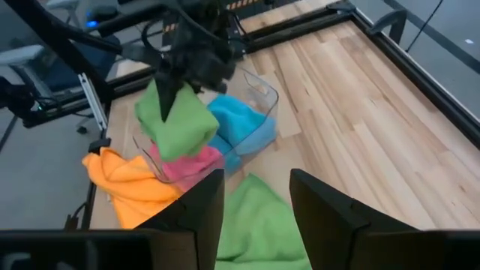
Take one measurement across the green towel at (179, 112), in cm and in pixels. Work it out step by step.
Real size ≈ 10.6 cm
Edges: (149, 136), (198, 98)
Apparent size = √((198 − 149)² + (136 − 98)²) = 62 px
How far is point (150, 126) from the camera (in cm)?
40.1
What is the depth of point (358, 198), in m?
0.400
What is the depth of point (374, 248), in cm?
5.2
